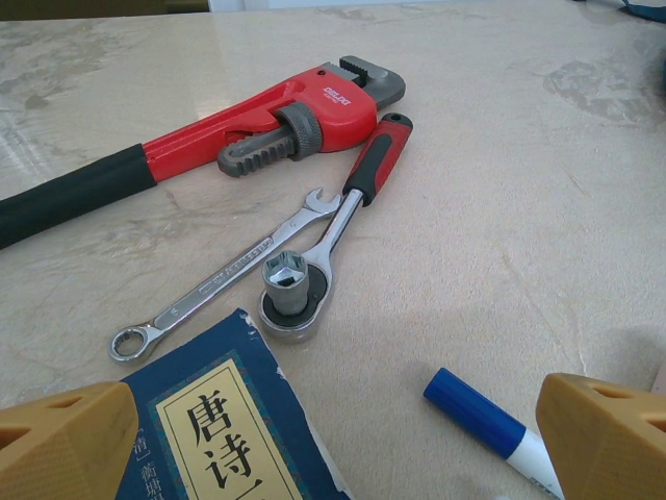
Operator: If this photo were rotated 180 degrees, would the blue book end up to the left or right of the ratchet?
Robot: right
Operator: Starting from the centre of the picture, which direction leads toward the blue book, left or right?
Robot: left
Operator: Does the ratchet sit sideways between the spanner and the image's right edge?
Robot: yes
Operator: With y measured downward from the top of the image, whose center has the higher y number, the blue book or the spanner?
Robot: the blue book
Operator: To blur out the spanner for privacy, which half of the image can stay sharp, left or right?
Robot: right
